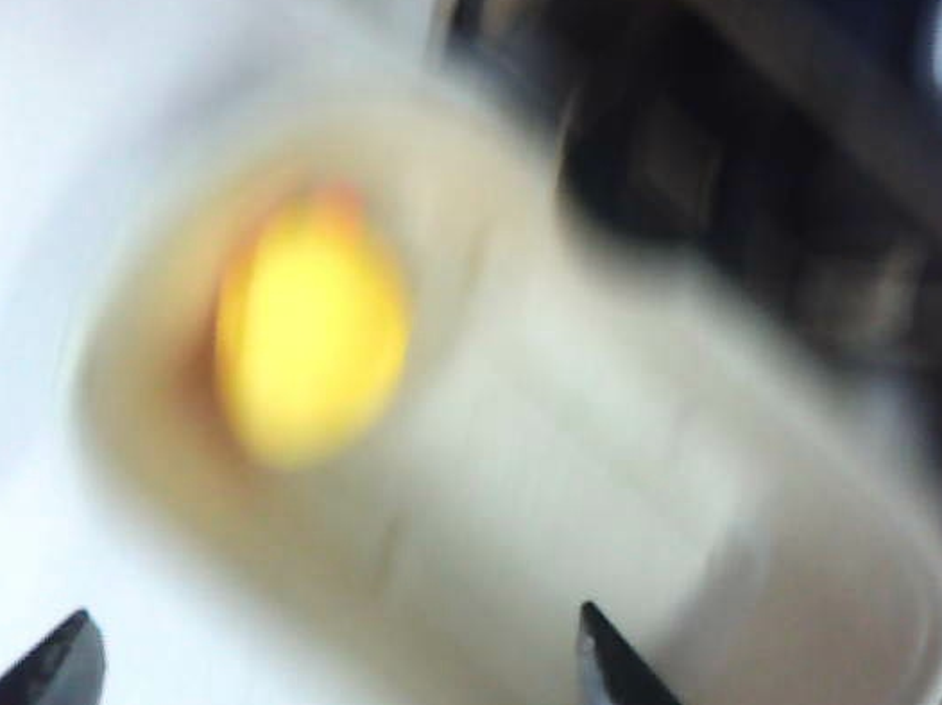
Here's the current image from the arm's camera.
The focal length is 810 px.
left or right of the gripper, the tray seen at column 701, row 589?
right
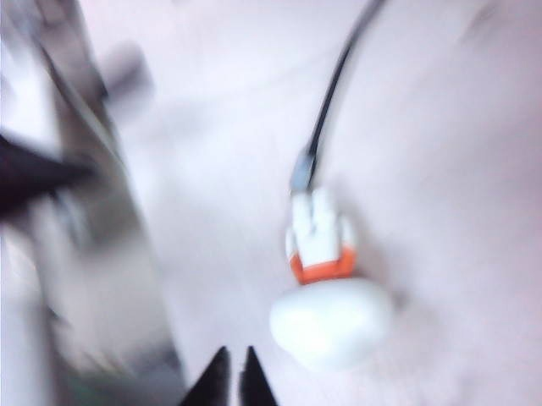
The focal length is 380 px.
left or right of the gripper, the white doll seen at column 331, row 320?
right
